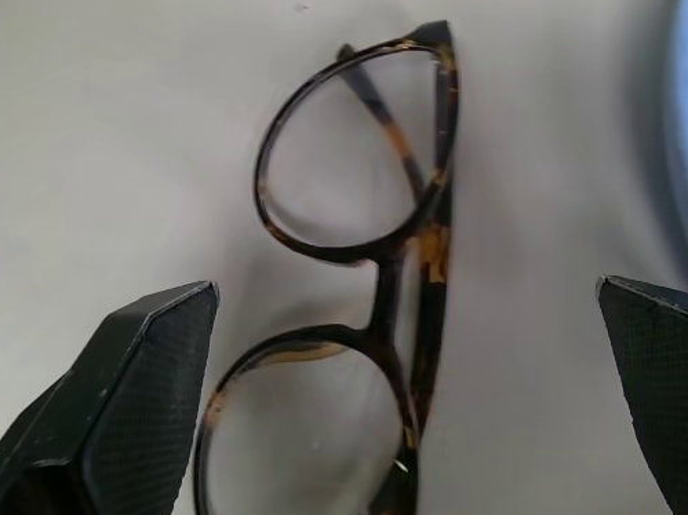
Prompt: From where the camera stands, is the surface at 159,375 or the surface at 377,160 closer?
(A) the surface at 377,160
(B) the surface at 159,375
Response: B

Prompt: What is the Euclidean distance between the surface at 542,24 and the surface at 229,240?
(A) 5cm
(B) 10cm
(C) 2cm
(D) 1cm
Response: B

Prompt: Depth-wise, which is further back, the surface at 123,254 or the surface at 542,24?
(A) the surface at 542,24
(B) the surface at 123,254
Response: A

